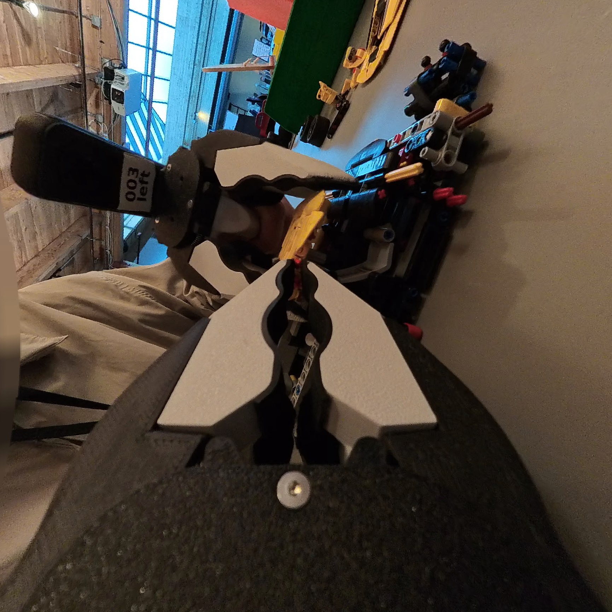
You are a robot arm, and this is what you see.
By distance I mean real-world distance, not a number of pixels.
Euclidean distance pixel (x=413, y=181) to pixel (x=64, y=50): 5706 millimetres
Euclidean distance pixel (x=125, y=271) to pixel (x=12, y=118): 4617 millimetres
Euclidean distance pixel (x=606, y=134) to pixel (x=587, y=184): 16 millimetres
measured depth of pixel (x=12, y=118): 3139 millimetres
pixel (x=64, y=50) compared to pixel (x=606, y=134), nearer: pixel (x=606, y=134)
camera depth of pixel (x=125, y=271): 492 millimetres
